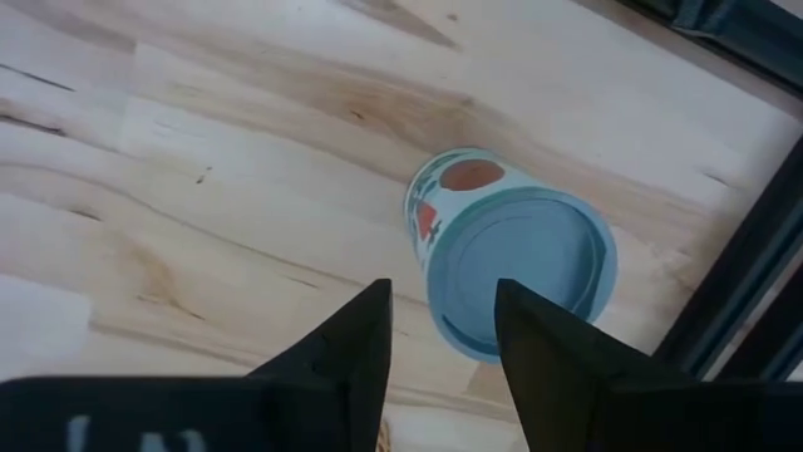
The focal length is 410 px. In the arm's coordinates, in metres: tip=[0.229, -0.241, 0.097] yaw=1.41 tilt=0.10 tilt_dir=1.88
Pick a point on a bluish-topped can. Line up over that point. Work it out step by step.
Bluish-topped can: at (497, 226)
Going straight down, the gripper lands at: (435, 263)
Gap right in the picture ≈ 0.020 m
Gap up in the picture ≈ 0.011 m
Picture right, in the arm's axes = (cos(yaw), sin(yaw)) = (cos(1.41), sin(1.41)) = (0.160, 0.987)
Picture up, in the arm's axes = (-sin(yaw), cos(yaw)) = (-0.987, 0.160)
Move = gap right × picture right + gap up × picture up = 0.020 × (0.160, 0.987) + 0.011 × (-0.987, 0.160) = (-0.008, 0.022) m
Goal = tip + move = (0.229, -0.241) + (-0.008, 0.022) = (0.221, -0.219) m
Distance to move = √((-0.008)² + 0.022²) = 0.023 m
Lined up before moving (within 0.02 m)? 0.023 ≥ 0.02, so no
